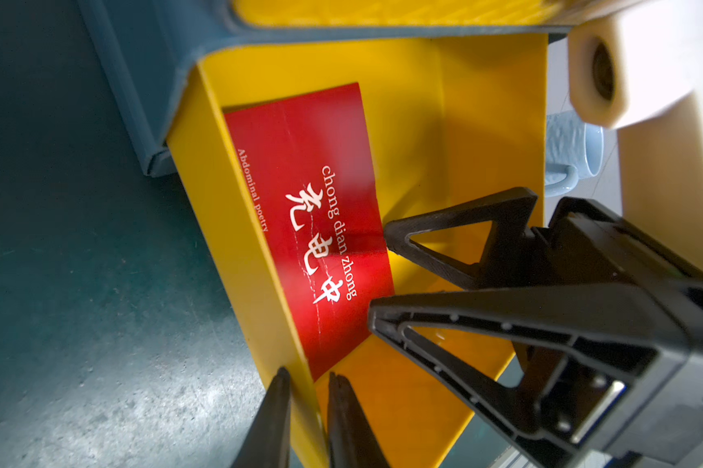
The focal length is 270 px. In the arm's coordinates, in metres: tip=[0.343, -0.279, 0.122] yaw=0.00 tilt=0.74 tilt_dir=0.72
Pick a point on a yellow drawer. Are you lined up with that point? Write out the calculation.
Yellow drawer: at (453, 94)
Spot straight below the gripper: (313, 393)
Gap right in the picture ~ 0.133 m
Gap up in the picture ~ 0.142 m
Picture right, in the arm's axes = (cos(yaw), sin(yaw)) = (cos(0.00), sin(0.00)) = (1.000, 0.000)
Picture up, in the arm's axes = (-sin(yaw), cos(yaw)) = (0.000, 1.000)
Move = gap right * picture right + gap up * picture up = 0.133 * (1.000, 0.000) + 0.142 * (0.000, 1.000) = (0.133, 0.142) m
New position = tip + move = (0.343, -0.279) + (0.133, 0.142) = (0.476, -0.137) m
Distance to move = sqrt(0.133**2 + 0.142**2) = 0.195 m
Lined up (within 0.02 m)? 0.195 >= 0.02, so no
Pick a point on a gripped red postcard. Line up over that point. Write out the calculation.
Gripped red postcard: at (301, 138)
Spot straight below the gripper: (313, 393)
Gap right in the picture ~ 0.015 m, ignoring height (the point only appears left of the landing spot because of the viewpoint)
Gap up in the picture ~ 0.094 m
Picture right, in the arm's axes = (cos(yaw), sin(yaw)) = (cos(0.00), sin(0.00)) = (1.000, 0.000)
Picture up, in the arm's axes = (-sin(yaw), cos(yaw)) = (0.000, 1.000)
Move = gap right * picture right + gap up * picture up = 0.015 * (1.000, 0.000) + 0.094 * (0.000, 1.000) = (0.015, 0.094) m
New position = tip + move = (0.343, -0.279) + (0.015, 0.094) = (0.358, -0.185) m
Distance to move = sqrt(0.015**2 + 0.094**2) = 0.095 m
Already lined up (within 0.02 m)? 0.095 >= 0.02, so no
